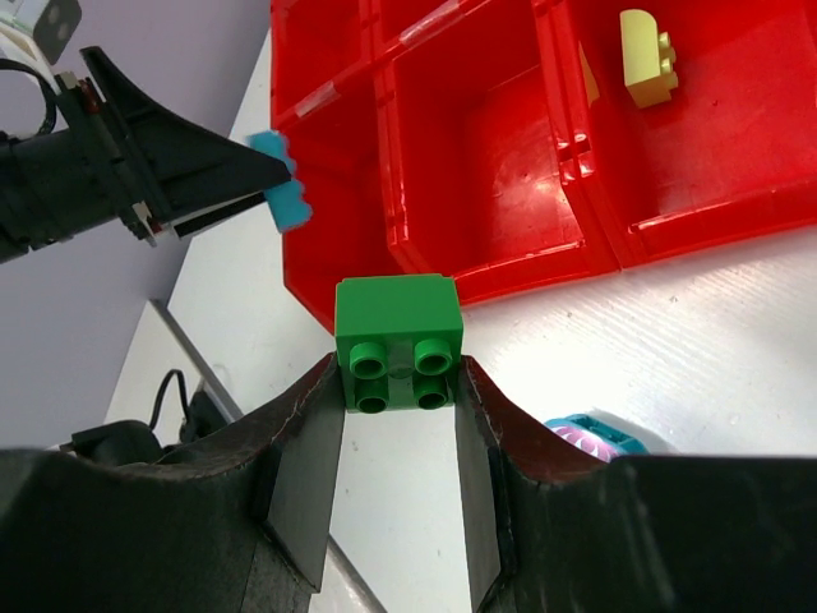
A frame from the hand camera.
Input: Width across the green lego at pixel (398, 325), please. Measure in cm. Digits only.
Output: 3.2
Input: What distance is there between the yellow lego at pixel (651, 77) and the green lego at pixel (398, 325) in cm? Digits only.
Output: 24.2
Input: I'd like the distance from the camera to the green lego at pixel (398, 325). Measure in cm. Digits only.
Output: 12.8
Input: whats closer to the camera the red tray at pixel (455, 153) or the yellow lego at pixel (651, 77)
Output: yellow lego
